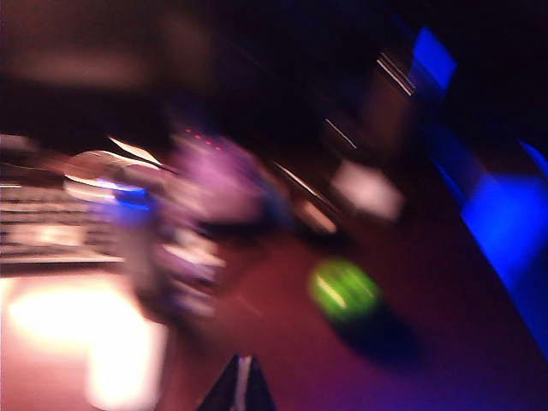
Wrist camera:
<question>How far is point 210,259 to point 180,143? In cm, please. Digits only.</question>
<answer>32.4</answer>
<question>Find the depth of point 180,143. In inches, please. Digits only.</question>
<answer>32.3</answer>
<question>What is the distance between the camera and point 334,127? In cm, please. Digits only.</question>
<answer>82.3</answer>
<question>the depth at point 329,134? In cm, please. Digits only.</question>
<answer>83.8</answer>
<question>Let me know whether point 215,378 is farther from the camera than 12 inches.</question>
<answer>Yes.</answer>
